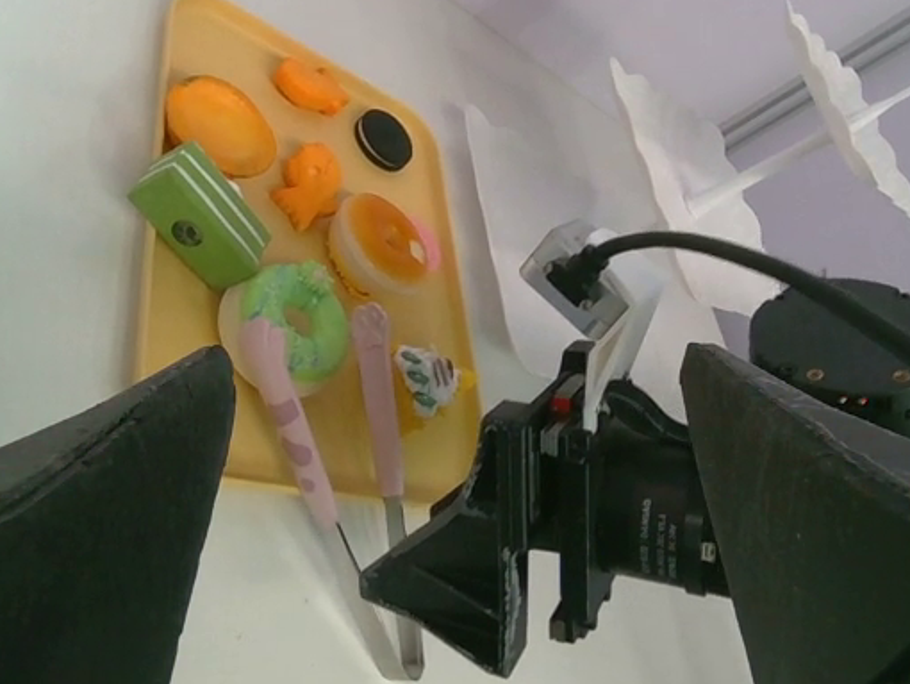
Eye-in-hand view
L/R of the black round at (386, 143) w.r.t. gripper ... Left
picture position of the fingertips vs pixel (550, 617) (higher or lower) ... Higher
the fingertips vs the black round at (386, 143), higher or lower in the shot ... Lower
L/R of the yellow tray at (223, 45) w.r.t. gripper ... Left
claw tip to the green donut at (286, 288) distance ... 24.8 cm
